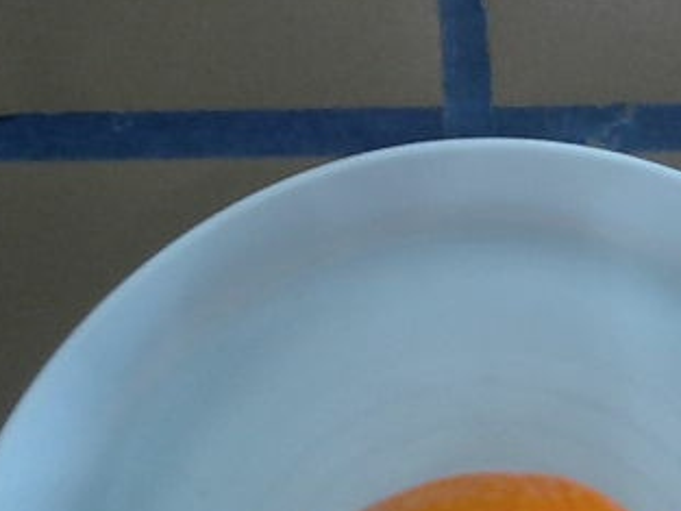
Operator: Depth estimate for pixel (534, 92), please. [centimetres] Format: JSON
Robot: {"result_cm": 19.8}
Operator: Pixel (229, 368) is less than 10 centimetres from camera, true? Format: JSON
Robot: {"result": false}
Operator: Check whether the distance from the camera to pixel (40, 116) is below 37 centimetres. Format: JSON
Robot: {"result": true}
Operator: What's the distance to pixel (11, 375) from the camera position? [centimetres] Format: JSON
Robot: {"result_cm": 18.9}
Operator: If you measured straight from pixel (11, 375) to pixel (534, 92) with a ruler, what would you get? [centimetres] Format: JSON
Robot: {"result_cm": 11.4}
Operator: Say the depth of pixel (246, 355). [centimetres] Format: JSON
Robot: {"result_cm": 18.1}
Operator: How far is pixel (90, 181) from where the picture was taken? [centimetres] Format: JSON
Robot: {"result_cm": 19.5}
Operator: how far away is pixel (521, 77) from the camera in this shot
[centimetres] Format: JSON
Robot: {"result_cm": 19.8}
